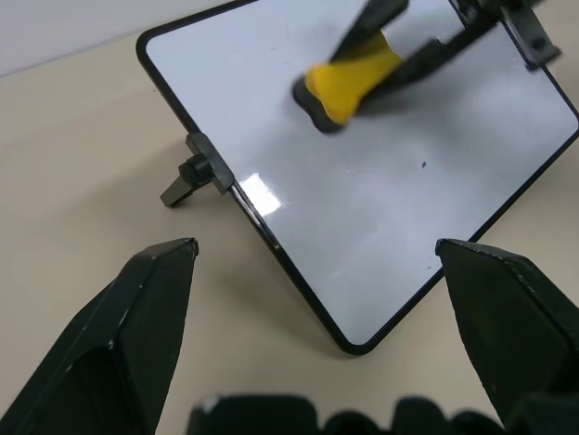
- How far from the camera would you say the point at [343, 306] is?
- 7.5in
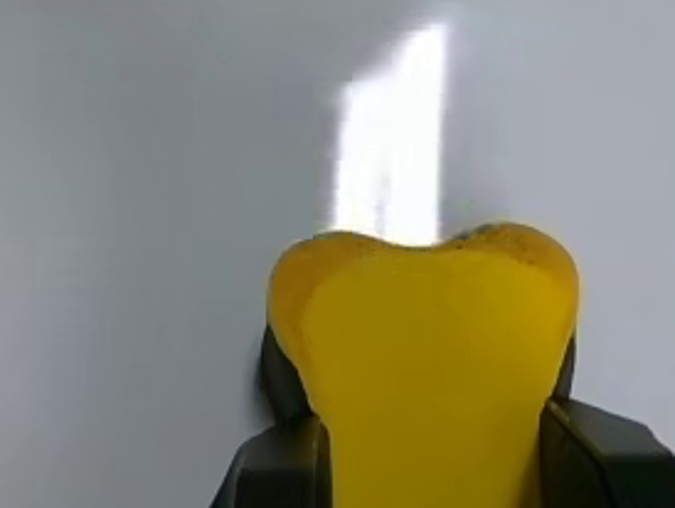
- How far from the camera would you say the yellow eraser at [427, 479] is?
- 3.7in
